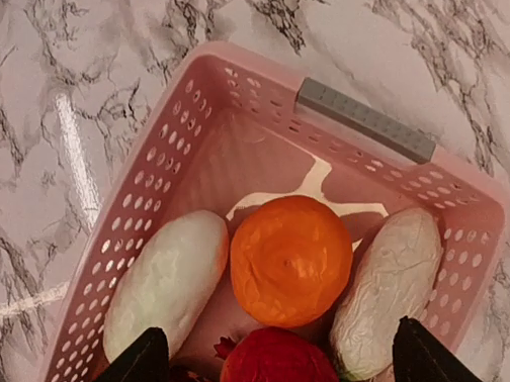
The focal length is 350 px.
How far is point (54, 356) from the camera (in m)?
0.163
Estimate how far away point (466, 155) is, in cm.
25.9
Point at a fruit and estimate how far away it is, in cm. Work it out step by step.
Position in the image: (292, 248)
Edge pixels: (291, 196), (291, 326)
Apparent span = 326 - 196 = 130 px
Actual span ≈ 7.7 cm
Depth = focal length × actual span / apparent span = 350 × 7.7 / 130 = 20.7 cm
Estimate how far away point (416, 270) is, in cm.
19.9
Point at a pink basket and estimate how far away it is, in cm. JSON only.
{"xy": [243, 132], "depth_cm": 25.7}
